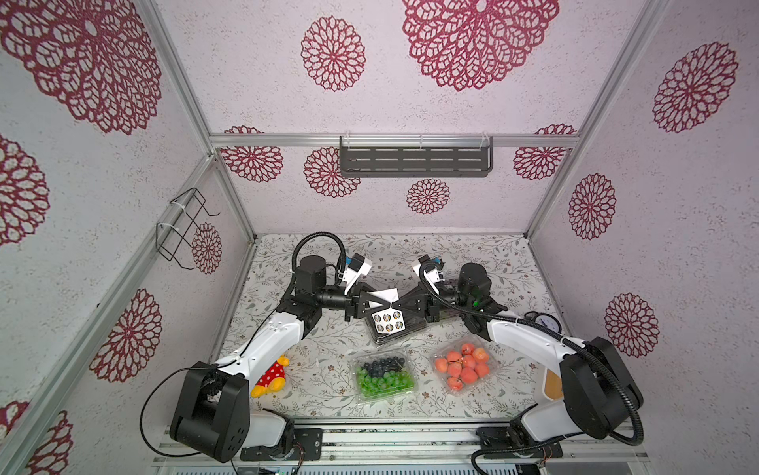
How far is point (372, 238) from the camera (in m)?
1.23
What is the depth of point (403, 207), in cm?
119.0
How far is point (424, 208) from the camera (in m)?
1.20
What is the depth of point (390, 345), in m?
0.93
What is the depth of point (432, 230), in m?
1.27
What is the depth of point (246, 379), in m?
0.45
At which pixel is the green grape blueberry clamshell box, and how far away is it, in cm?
(381, 376), 82.4 cm
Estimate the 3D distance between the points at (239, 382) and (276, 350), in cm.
10.8
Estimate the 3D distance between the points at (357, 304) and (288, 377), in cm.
38.1
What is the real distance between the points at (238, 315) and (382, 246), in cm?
58.6
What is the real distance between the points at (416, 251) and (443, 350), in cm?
44.0
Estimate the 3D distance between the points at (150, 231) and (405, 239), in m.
0.85
